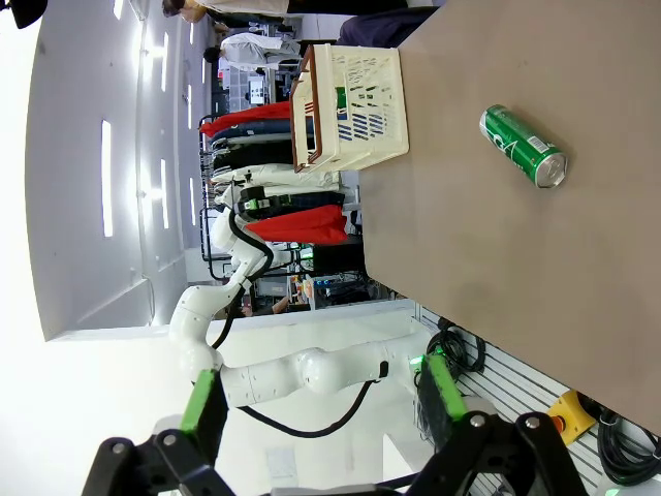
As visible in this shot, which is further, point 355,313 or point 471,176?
point 355,313

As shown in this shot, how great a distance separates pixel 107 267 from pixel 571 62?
3.61 meters

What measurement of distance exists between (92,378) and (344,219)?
1799 mm

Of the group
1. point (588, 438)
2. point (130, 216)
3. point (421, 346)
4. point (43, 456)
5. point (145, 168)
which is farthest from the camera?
point (145, 168)

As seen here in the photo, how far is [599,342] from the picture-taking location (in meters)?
0.34

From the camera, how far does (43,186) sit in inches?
73.67

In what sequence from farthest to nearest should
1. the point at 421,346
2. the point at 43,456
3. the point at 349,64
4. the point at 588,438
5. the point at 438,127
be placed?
the point at 43,456
the point at 421,346
the point at 349,64
the point at 438,127
the point at 588,438

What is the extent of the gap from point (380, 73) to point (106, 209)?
3.18 meters

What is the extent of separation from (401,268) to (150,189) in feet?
14.50

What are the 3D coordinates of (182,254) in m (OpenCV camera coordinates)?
(-2.477, -0.014, 5.868)

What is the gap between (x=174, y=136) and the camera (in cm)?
534.5

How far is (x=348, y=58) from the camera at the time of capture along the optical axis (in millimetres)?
728

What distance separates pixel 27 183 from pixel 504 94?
7.847 feet

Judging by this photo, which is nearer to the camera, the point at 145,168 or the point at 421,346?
the point at 421,346

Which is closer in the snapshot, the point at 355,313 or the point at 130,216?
the point at 355,313

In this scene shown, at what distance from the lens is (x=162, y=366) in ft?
6.17

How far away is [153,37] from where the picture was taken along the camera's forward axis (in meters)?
4.07

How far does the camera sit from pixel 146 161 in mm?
4237

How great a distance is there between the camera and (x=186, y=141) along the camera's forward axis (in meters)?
5.76

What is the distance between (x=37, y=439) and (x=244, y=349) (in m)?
1.72

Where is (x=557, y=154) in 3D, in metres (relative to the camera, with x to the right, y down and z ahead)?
(0.254, -0.114, 0.355)

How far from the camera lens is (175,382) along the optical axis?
1.89 meters

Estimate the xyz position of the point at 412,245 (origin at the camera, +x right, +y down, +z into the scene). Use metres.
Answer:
(0.184, -0.023, 0.829)
